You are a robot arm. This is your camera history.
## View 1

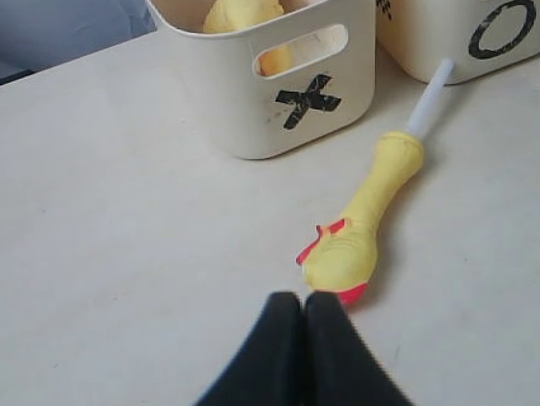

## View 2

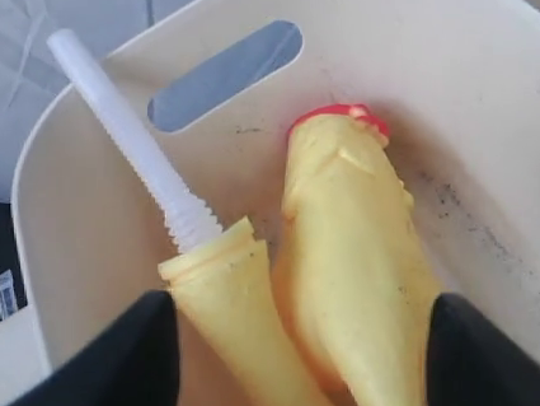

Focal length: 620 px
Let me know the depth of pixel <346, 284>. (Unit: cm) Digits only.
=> 23.2
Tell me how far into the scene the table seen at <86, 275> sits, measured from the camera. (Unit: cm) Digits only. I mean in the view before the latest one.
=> 50.5
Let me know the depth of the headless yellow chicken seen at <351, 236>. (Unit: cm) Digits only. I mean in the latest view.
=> 24.2
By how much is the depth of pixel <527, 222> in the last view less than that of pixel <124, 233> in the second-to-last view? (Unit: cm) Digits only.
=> 25.5
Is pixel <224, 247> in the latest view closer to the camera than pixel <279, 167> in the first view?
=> yes
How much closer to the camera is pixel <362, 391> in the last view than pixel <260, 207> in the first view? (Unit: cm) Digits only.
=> 29.9
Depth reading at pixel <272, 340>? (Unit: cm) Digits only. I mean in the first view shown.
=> 9.6
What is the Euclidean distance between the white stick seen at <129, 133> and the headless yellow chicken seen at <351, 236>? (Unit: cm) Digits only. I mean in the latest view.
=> 9.2
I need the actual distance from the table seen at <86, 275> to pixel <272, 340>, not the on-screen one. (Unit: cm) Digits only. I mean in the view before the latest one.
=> 43.5
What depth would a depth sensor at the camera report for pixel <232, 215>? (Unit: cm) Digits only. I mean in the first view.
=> 51.9
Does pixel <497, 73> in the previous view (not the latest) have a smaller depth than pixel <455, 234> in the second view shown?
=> no
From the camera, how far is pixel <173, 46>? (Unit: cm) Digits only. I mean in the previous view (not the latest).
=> 48.2
